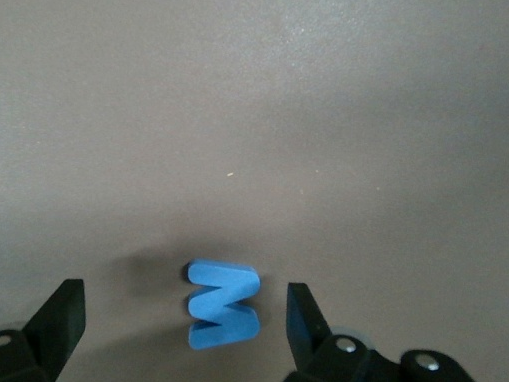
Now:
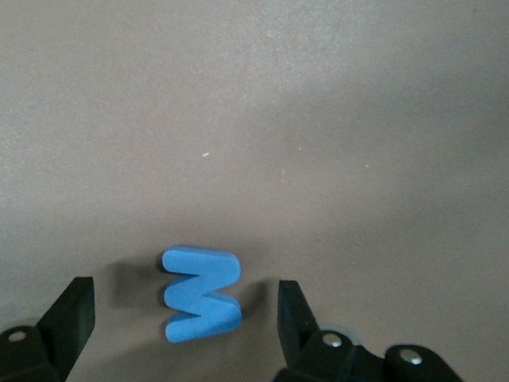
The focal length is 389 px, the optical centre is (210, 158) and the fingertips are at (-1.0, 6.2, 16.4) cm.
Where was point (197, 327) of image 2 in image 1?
[218, 335]
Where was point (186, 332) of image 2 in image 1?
[208, 340]
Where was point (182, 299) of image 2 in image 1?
[205, 309]
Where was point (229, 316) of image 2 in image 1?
[248, 325]
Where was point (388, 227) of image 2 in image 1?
[393, 228]
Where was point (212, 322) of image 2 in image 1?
[232, 331]
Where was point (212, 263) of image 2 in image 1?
[233, 276]
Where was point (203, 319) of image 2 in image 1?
[224, 328]
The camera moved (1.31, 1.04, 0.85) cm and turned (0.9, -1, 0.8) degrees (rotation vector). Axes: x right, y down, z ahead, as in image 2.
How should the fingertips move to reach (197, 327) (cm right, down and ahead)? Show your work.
Match in image 1: (218, 335)
Lens distortion: small
Corrected for the turn = (218, 335) rotated by (-0.9, 1, -0.8) degrees = (227, 342)
Parallax in x = 227 − 197 = 30 px
Pixels from centre = 227 − 210 = 17 px
Depth = (focal length × move right − pixels from centre × move ahead) ÷ parallax = (389 × 1.31 − 17 × 0.85) ÷ 30 = (509.59 − 14.45) ÷ 30 = 495.14 ÷ 30 = 16.5 cm
Right of the camera = (x − centre x) × depth ÷ focal length = (197 − 210) × 16.5 ÷ 389 = -0.6 cm
Down from the camera = (y − centre y) × depth ÷ focal length = (327 − 158) × 16.5 ÷ 389 = 7.2 cm
From the fingertips = (right, down, depth) − fingertips = (-0.6, 7.2, 16.5) − (-1.0, 6.2, 16.4) = (0.4, 1.0, 0.1) cm
Between the fingers? maybe
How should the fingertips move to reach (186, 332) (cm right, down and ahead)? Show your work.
Match in image 1: (208, 340)
Lens distortion: small
Corrected for the turn = (208, 340) rotated by (-0.9, 1, -0.8) degrees = (217, 347)
Parallax in x = 217 − 186 = 31 px
Pixels from centre = 217 − 210 = 7 px
Depth = (focal length × move right − pixels from centre × move ahead) ÷ parallax = (389 × 1.31 − 7 × 0.85) ÷ 31 = (509.59 − 5.95) ÷ 31 = 503.64 ÷ 31 = 16.2 cm
Right of the camera = (x − centre x) × depth ÷ focal length = (186 − 210) × 16.2 ÷ 389 = -1.0 cm
Down from the camera = (y − centre y) × depth ÷ focal length = (332 − 158) × 16.2 ÷ 389 = 7.2 cm
From the fingertips = (right, down, depth) − fingertips = (-1.0, 7.2, 16.2) − (-1.0, 6.2, 16.4) = (0.0, 1.0, -0.2) cm
Between the fingers? maybe
